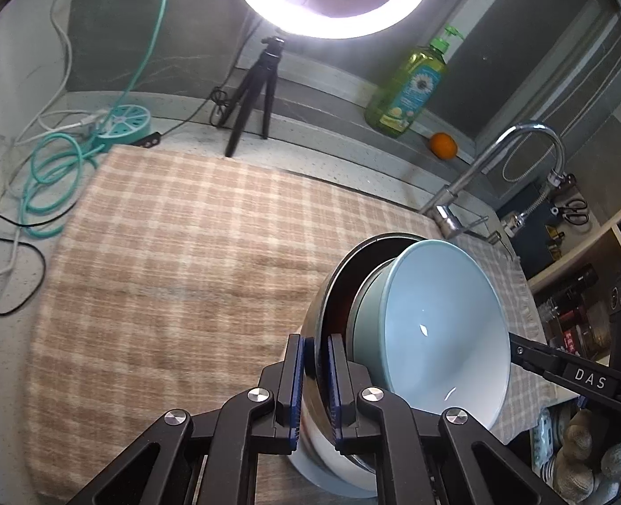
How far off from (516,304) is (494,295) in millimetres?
525

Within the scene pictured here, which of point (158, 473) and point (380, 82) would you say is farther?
point (380, 82)

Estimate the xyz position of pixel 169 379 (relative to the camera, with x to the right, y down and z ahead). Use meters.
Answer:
(-0.124, 0.108, 0.196)

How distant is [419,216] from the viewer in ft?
1.598

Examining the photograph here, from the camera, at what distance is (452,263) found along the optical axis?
14.3cm

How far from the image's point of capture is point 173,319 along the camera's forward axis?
226 millimetres

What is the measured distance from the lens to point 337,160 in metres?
0.549

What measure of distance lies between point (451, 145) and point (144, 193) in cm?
63.7

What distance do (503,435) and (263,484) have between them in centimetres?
40.5

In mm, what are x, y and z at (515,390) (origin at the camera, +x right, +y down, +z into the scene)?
(393, 256, 359)

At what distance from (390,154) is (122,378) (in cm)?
60.9

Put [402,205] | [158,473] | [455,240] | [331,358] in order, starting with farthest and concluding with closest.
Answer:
1. [402,205]
2. [455,240]
3. [331,358]
4. [158,473]

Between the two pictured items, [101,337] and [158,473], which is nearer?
[158,473]

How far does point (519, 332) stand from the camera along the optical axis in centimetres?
45.4

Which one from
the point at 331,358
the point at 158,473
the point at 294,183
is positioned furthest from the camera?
the point at 294,183

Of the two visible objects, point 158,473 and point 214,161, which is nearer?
point 158,473

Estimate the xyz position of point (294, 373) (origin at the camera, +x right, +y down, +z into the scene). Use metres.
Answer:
(-0.006, 0.043, 0.091)

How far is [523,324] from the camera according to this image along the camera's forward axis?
48.1 centimetres

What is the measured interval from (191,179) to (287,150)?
0.227 metres

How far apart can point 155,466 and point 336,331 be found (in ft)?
0.309

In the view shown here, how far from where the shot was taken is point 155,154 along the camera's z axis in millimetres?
320

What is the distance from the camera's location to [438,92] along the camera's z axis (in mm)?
583

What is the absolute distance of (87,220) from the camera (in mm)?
230
